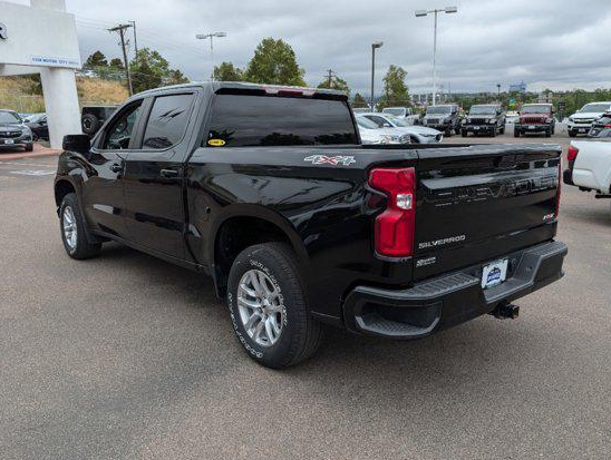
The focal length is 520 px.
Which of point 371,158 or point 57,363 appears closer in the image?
point 371,158

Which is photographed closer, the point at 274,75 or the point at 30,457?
the point at 30,457

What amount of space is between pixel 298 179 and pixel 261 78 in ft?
168

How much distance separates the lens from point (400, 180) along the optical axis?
2623 millimetres

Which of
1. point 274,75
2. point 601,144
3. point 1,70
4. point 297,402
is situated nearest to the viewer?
point 297,402

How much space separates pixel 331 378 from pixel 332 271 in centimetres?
87

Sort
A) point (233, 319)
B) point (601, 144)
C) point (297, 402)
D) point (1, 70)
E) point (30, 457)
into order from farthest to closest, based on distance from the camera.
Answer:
1. point (1, 70)
2. point (601, 144)
3. point (233, 319)
4. point (297, 402)
5. point (30, 457)

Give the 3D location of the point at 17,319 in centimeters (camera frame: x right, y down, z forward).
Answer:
(-240, 74, 437)

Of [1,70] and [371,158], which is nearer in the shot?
[371,158]

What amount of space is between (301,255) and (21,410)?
1.84m

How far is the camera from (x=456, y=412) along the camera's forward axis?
9.81ft

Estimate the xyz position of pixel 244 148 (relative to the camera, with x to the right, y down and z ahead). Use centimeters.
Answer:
(-41, -55, 352)

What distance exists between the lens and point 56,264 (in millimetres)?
5959

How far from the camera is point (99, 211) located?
17.4ft

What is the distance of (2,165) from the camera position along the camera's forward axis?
18.0 meters

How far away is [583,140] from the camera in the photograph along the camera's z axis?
835 cm

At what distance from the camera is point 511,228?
11.0ft

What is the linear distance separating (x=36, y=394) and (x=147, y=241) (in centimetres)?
170

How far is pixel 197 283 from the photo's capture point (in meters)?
5.22

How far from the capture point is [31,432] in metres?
2.81

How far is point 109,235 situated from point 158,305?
1.14 meters

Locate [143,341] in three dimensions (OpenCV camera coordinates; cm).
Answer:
(-121, 83, 392)

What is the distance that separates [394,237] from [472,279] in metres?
0.60
